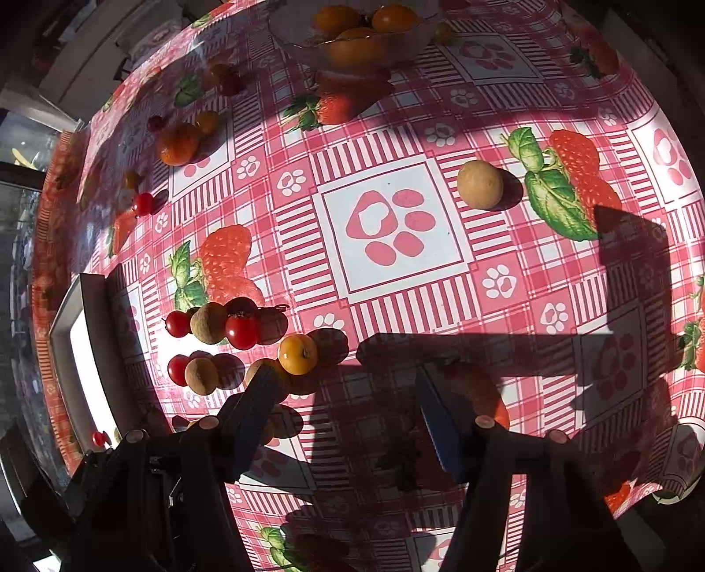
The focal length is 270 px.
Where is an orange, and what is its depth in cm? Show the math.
Pixel: (297, 356)
Opposite edges: (298, 334), (298, 375)
Span in pixels = 375 - 334 = 41 px
Physical span ≈ 2.2 cm
Depth = focal length · physical span / span in pixels = 270 · 2.2 / 41 = 14.5 cm
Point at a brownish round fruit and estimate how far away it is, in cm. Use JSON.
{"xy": [209, 320], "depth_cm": 14.7}
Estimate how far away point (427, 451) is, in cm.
13.5
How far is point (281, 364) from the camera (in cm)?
13.9
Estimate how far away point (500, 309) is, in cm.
12.7
